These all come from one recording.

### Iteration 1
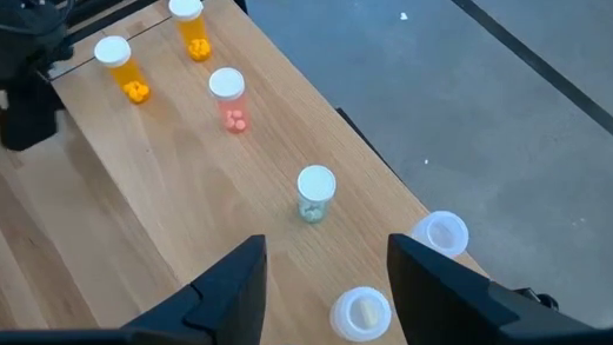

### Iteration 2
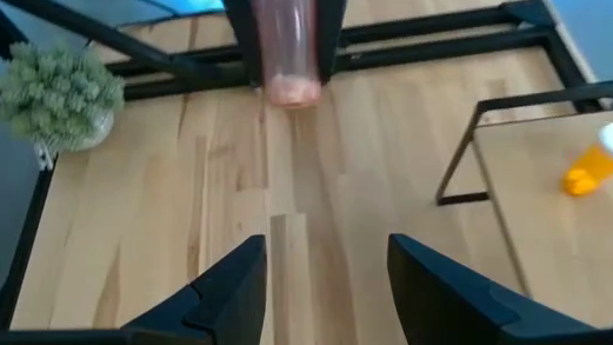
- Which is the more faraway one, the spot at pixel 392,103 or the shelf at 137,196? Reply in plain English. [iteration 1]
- Between the spot at pixel 392,103 and the shelf at 137,196, the one lying at greater depth is the spot at pixel 392,103.
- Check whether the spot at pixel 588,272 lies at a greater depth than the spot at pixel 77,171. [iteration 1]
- yes
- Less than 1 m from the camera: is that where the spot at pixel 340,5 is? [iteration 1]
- no
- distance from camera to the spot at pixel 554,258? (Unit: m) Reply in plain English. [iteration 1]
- The distance from the camera to the spot at pixel 554,258 comes out to 1.33 m.
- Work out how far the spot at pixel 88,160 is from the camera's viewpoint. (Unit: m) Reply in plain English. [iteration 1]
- The depth of the spot at pixel 88,160 is 0.48 m.
